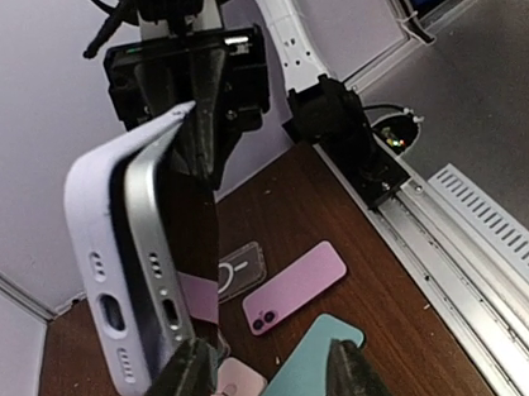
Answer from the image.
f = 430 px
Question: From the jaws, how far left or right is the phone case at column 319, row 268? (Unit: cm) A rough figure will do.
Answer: right by 6 cm

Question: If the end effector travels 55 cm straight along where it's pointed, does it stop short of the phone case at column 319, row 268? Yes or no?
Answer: no

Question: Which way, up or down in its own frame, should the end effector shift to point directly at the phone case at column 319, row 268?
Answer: down

